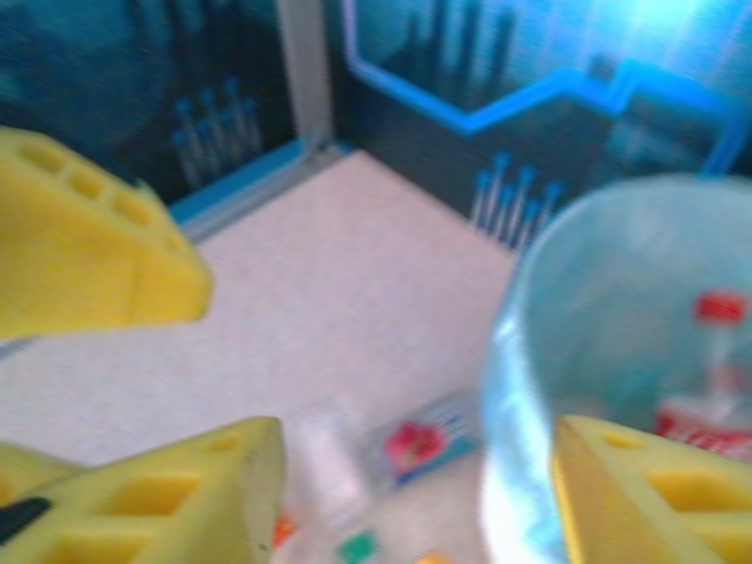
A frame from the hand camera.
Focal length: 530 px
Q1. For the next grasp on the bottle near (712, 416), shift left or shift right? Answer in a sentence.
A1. That's right.

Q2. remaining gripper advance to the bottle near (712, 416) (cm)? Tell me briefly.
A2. About 18.1 cm, forward only.

